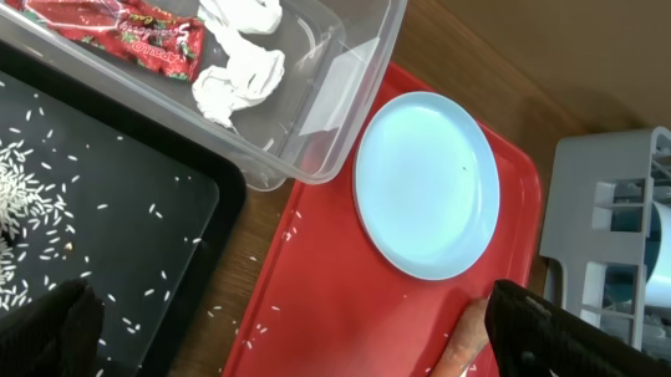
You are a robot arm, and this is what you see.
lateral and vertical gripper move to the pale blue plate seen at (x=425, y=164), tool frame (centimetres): right 13.6, down 11.8
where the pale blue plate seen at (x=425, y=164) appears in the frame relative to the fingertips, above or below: above
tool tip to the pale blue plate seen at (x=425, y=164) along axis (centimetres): 30.3
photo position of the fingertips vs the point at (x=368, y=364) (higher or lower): higher
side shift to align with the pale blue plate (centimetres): right 13.6
